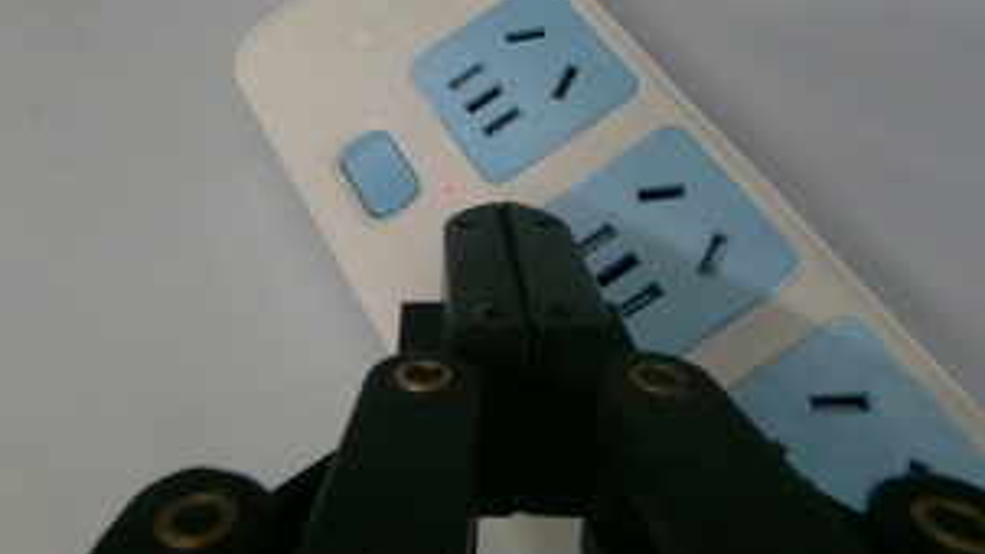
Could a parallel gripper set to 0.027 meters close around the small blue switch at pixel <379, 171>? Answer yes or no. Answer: Yes
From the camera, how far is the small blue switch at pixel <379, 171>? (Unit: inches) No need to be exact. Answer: 5
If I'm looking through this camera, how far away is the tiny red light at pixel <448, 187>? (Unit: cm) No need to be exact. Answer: 13
